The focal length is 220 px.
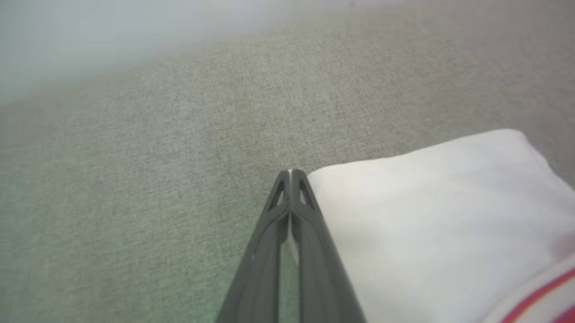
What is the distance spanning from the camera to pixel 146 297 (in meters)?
0.092

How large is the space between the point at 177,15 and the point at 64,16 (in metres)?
0.126

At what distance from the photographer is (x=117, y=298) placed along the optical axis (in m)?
0.092

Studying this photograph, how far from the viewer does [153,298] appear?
0.092 m

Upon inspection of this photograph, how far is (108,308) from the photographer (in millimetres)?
90

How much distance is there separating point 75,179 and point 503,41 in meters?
0.281

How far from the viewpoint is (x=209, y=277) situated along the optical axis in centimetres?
9.6

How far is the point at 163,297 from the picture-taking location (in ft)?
0.302

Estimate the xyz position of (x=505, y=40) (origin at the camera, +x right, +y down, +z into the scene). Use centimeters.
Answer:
(14.6, -8.8, 13.6)

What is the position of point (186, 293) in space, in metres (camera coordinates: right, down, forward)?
(-0.044, 0.054, 0.093)

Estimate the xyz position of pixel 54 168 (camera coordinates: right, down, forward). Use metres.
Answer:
(-0.136, -0.001, 0.118)

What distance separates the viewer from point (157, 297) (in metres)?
0.092

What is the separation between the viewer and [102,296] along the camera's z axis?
93 mm

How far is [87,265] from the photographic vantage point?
99 millimetres
